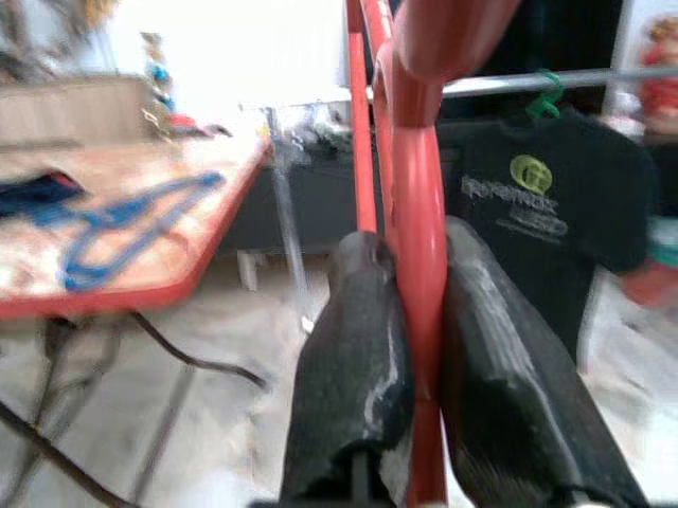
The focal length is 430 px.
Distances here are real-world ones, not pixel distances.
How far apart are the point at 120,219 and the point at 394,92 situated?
18.74 inches

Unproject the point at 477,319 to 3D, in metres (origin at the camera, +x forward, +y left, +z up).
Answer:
(0.062, -0.020, -0.011)

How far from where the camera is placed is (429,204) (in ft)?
0.237

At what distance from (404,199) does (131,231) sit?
430 millimetres

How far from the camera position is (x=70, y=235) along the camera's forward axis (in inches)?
17.13

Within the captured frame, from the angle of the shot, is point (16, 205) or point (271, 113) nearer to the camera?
point (16, 205)

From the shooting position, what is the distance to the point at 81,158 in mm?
855

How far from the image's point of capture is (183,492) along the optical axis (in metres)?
0.927

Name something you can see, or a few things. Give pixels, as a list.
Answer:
- red hanger (420, 211)

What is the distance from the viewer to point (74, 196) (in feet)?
1.938

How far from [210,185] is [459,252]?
571mm

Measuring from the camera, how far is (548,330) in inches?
2.48

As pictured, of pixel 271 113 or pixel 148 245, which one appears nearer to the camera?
pixel 148 245

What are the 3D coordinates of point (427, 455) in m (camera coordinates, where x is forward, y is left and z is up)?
(0.072, -0.014, -0.036)

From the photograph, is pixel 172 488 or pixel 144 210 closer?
pixel 144 210

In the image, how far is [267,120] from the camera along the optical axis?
82.8 centimetres

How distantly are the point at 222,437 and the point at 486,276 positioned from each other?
3.798 ft

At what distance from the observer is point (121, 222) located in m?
0.464
